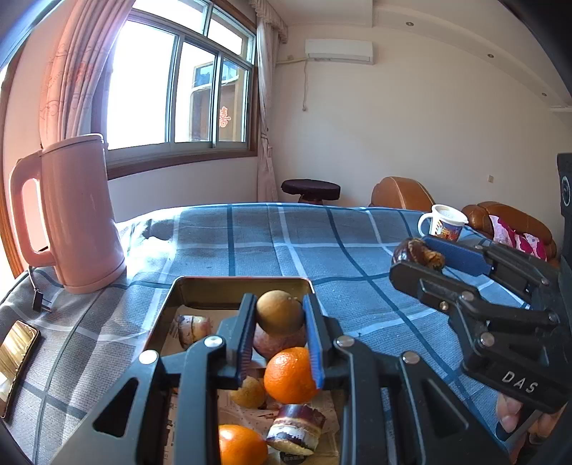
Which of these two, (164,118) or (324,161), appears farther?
(324,161)

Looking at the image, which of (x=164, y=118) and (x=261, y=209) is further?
(x=164, y=118)

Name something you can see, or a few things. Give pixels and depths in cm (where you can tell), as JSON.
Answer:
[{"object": "kettle", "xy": [78, 215]}, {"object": "tan-brown round fruit", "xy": [279, 311], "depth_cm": 10.4}, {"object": "tablecloth", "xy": [321, 250], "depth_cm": 39.4}, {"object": "tin", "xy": [186, 286], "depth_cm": 23.2}]

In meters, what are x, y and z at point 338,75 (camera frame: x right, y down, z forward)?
(0.679, -1.962, 1.903)

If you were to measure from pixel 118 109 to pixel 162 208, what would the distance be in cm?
69.7

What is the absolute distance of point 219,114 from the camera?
1605 millimetres

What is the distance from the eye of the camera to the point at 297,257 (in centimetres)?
36.3

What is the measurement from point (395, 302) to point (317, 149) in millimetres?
2424

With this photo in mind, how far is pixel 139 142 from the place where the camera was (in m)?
1.01

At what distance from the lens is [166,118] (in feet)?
3.71

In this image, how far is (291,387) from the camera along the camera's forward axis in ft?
0.42

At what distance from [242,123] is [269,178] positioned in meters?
0.70

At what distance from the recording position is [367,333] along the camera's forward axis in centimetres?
21.9

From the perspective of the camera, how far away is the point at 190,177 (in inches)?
55.91

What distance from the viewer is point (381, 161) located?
2164 millimetres

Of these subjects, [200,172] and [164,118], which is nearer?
[164,118]

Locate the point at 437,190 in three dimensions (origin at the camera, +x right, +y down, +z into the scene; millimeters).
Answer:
(1853, -641, 2031)

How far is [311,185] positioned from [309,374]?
6.917 feet
